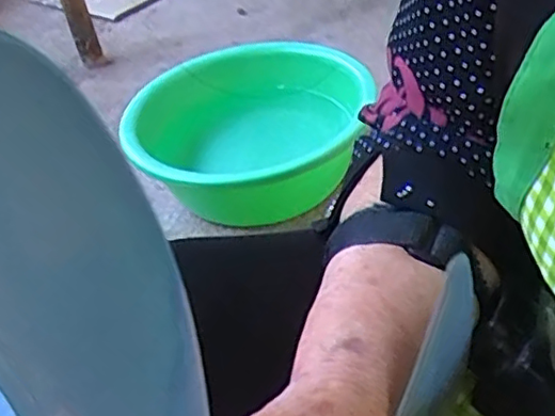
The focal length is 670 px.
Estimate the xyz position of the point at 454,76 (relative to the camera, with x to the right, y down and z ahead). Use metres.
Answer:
(0.079, -0.059, 0.297)

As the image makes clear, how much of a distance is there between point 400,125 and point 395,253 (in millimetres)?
86

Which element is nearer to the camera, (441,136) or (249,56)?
(441,136)

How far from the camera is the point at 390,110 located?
0.34 metres

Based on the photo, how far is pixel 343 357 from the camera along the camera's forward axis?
0.725ft

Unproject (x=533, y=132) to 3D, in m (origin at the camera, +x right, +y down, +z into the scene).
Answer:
(0.089, -0.026, 0.229)

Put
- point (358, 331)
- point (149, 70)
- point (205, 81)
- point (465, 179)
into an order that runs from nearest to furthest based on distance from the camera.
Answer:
point (358, 331), point (465, 179), point (205, 81), point (149, 70)

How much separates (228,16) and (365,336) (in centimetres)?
137.3

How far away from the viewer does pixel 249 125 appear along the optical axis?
103.3cm

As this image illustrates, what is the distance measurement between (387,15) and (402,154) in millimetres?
1292

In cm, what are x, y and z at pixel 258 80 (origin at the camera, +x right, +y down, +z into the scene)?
(-3.0, -20.8, 109.4)

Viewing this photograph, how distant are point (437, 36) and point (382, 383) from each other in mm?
159

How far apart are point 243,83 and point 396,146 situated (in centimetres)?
79.6

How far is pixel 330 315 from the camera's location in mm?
247

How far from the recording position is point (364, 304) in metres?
0.24

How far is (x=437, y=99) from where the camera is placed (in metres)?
0.31

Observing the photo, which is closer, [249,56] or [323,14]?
[249,56]

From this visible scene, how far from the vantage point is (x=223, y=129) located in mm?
1020

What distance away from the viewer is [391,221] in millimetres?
286

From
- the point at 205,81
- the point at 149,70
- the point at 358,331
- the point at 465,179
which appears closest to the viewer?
the point at 358,331

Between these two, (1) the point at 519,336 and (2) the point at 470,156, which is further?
(2) the point at 470,156

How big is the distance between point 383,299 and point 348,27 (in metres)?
1.32

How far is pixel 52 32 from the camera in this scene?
1.56 meters
